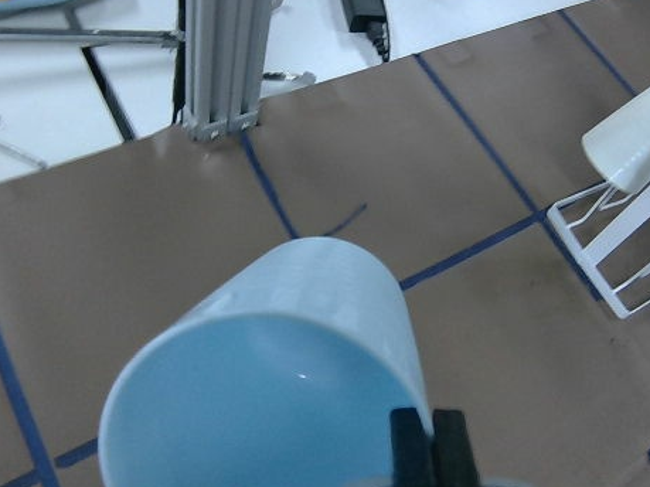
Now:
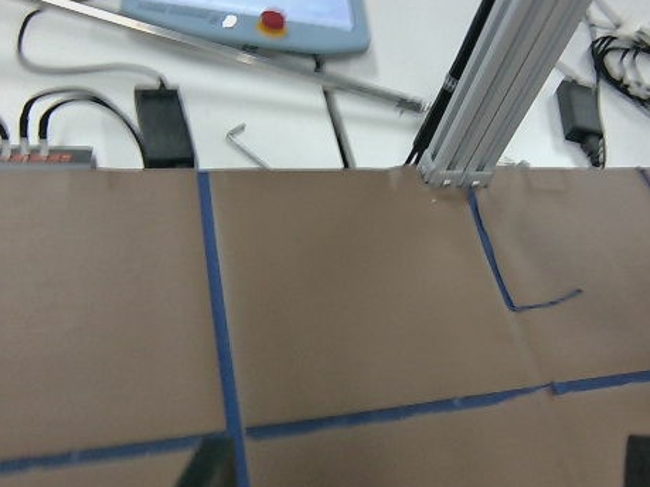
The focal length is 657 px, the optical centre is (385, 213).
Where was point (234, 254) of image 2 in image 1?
[5, 279]
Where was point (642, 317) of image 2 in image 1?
[426, 213]
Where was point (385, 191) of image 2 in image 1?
[154, 162]
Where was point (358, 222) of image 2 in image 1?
[131, 204]
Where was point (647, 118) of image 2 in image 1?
out of view
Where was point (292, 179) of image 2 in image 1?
[49, 178]
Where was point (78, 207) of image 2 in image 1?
out of view
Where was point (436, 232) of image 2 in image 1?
[214, 189]
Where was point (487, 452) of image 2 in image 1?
hidden
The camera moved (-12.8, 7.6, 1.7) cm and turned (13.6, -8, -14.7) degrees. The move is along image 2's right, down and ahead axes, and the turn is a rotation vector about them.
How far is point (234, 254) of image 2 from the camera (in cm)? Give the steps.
Match in image 1: (5, 279)
Lens distortion: small
With the camera's turn undone = (5, 279) rotated by (-13.6, 8, 14.7) degrees = (84, 345)
Shift in x = 84 - 234 = -150 px
Pixels from centre = 84 - 385 = -301 px
Depth = (focal length * move right - pixels from centre * move ahead) / shift = (657 * (-12.8) - (-301) * 1.7) / (-150) = (-8409.6 - (-511.7)) / (-150) = -7897.9 / (-150) = 52.7 cm
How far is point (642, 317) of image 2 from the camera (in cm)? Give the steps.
Match in image 1: (426, 213)
Lens distortion: small
With the camera's turn undone = (426, 213) rotated by (-13.6, 8, 14.7) degrees = (500, 395)
Shift in x = 500 - 642 = -142 px
Pixels from centre = 500 - 385 = 115 px
Depth = (focal length * move right - pixels from centre * move ahead) / shift = (657 * (-12.8) - 115 * 1.7) / (-142) = (-8409.6 - 195.5) / (-142) = -8605.1 / (-142) = 60.6 cm
